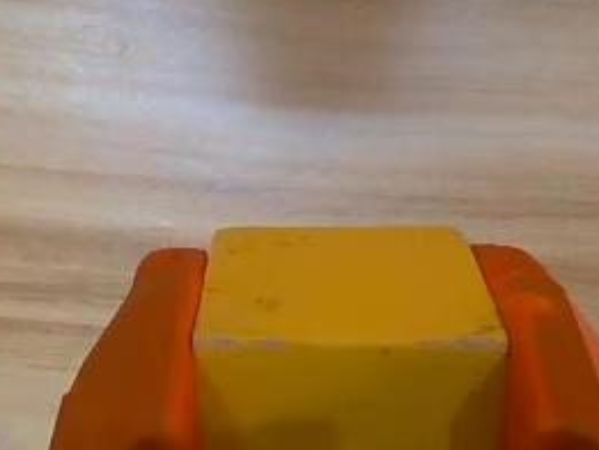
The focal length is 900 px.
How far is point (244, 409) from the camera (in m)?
0.115
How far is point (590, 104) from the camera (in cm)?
22.2
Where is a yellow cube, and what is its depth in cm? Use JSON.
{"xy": [352, 343], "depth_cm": 11.0}
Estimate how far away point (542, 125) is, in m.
0.224
